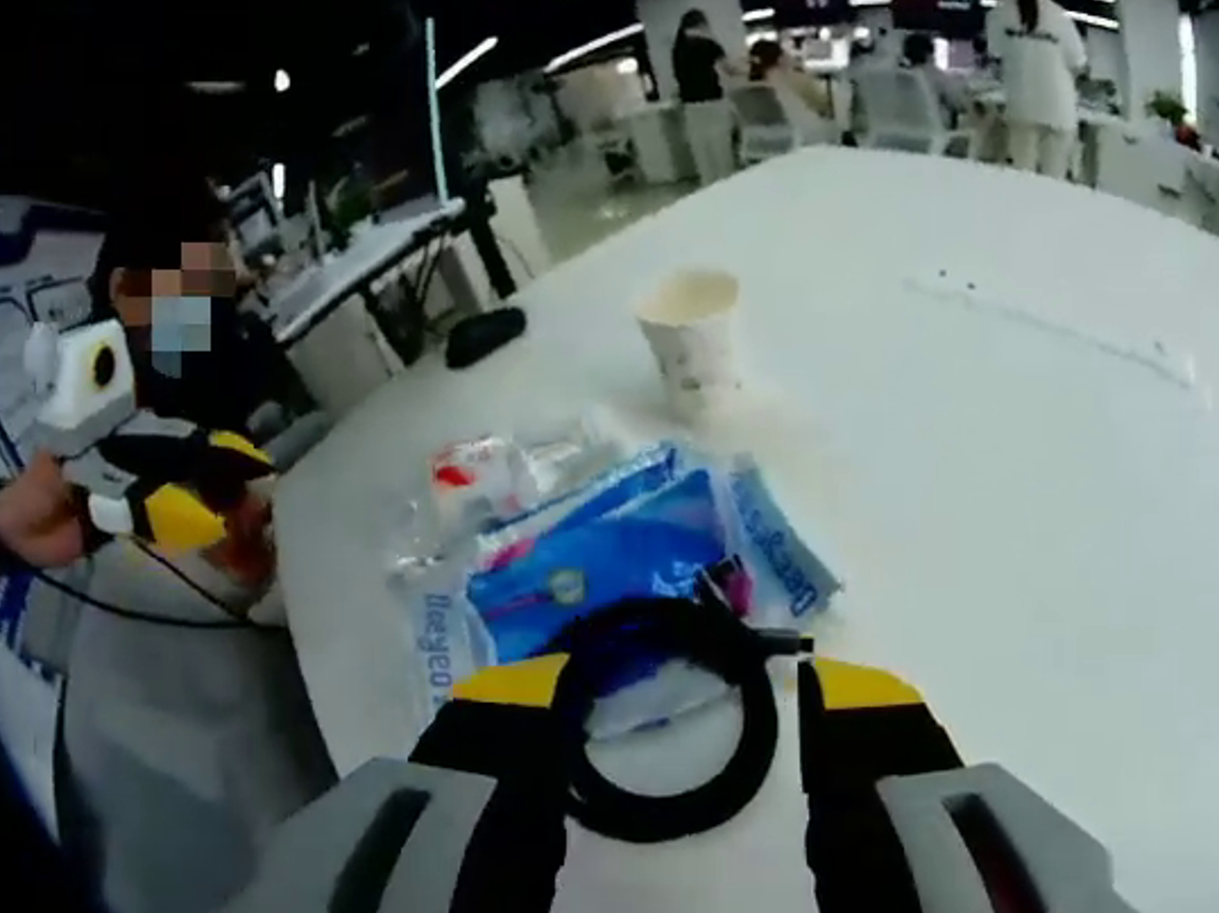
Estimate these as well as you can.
the white paper cup how wide
Tell me briefly.
Answer: From the image, the width of the white paper cup is estimated at 47 millimetres.
length the white paper cup please
Tell me briefly.
Answer: Physically, the white paper cup is about 100 millimetres in length.
